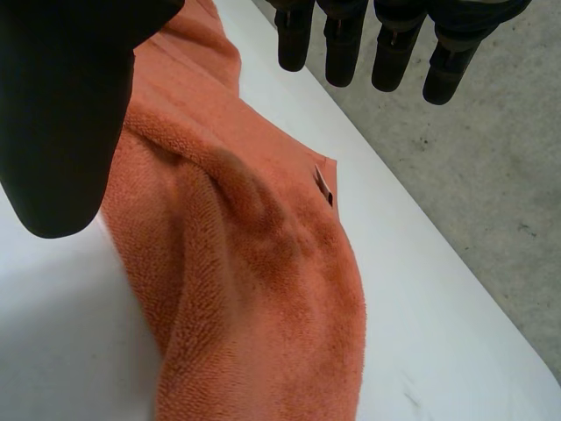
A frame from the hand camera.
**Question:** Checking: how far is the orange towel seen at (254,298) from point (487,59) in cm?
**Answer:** 53.9

